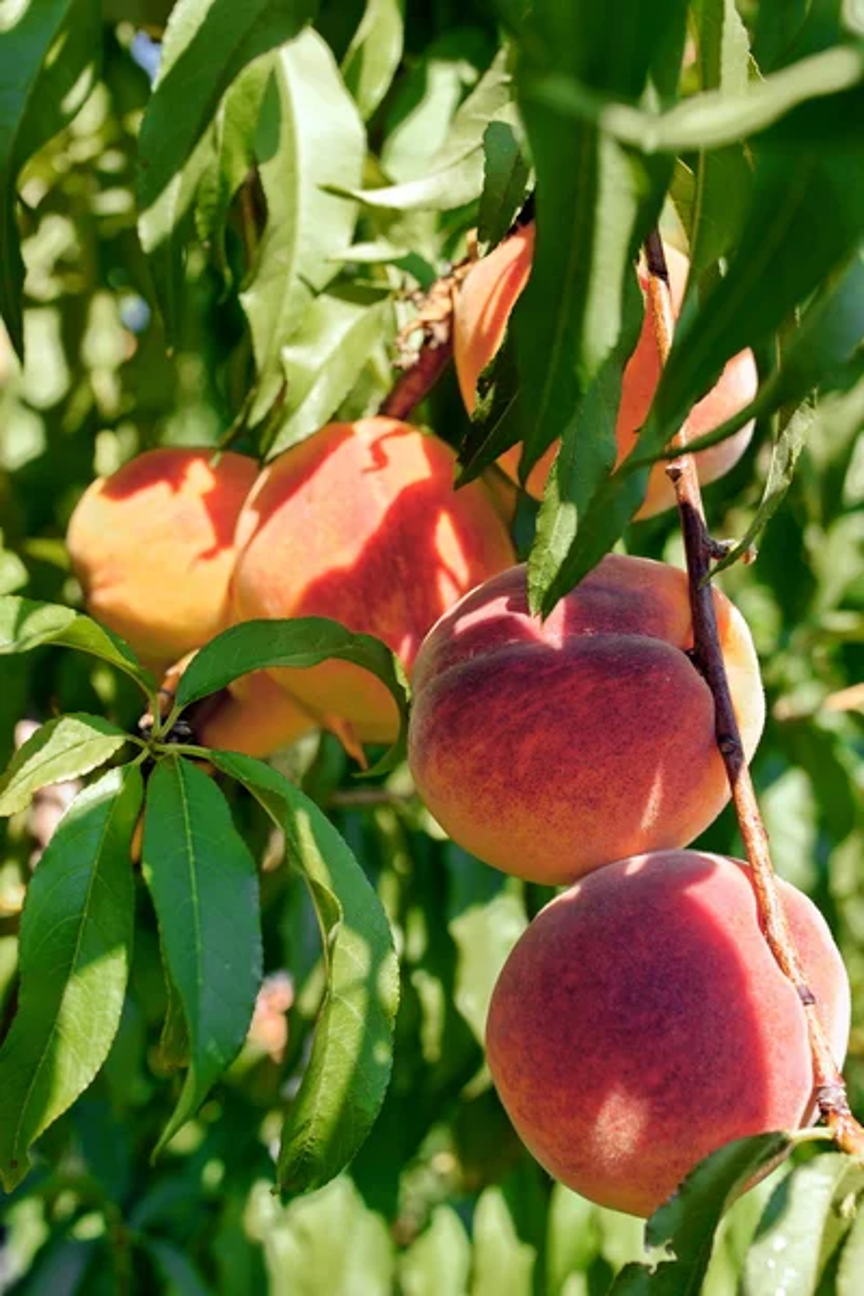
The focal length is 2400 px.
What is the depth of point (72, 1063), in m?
0.492
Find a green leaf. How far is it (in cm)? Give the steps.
Pixel: (346, 999)
Opposite edges: (268, 765), (351, 1158)
Apparent size = √((351 − 268)² + (1158 − 765)²) = 402 px
Actual size ≈ 8.3 cm
Depth = focal length × actual size / apparent size = 2400 × 8.3 / 402 = 49.6 cm
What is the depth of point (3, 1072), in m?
0.490
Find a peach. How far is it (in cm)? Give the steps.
Pixel: (655, 1024)
Opposite edges: (530, 1145), (798, 891)
Apparent size = √((798 − 530)² + (1145 − 891)²) = 369 px
Actual size ≈ 7.9 cm
Depth = focal length × actual size / apparent size = 2400 × 7.9 / 369 = 51.4 cm
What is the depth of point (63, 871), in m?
0.505
